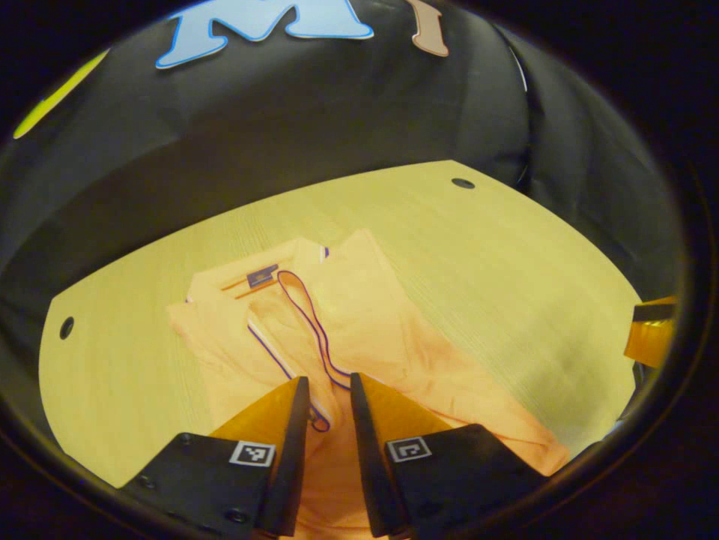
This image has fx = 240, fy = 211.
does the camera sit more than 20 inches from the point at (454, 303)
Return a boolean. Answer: False
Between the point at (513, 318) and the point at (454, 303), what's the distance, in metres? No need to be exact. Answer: Approx. 0.07 metres.
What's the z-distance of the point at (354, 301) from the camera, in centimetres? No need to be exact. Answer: Approx. 23 centimetres.
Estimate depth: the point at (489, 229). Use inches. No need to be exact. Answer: Approx. 13 inches.
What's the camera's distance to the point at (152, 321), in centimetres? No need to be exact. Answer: Approx. 22 centimetres.
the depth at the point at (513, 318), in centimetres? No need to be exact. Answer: Approx. 22 centimetres.
